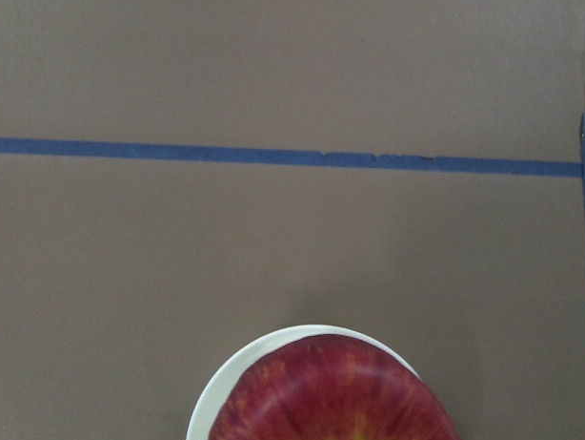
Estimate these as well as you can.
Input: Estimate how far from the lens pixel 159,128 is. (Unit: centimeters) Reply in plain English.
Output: That's 27.6 cm.
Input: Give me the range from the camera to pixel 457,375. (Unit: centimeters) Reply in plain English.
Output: I'd estimate 25.5 cm.
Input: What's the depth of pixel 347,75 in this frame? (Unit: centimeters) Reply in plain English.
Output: Its depth is about 28.4 cm.
